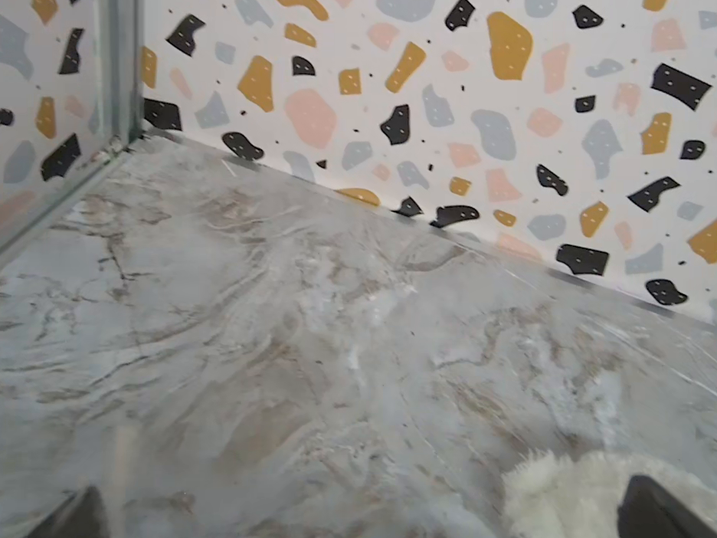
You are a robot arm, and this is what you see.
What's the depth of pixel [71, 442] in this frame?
Roughly 30.4 centimeters
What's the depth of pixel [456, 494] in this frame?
Roughly 34.3 centimeters
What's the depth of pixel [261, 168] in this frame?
Roughly 55.9 centimeters
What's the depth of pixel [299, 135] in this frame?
Roughly 55.3 centimeters
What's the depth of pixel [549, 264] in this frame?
Roughly 58.9 centimeters
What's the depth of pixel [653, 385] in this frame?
Roughly 46.4 centimeters
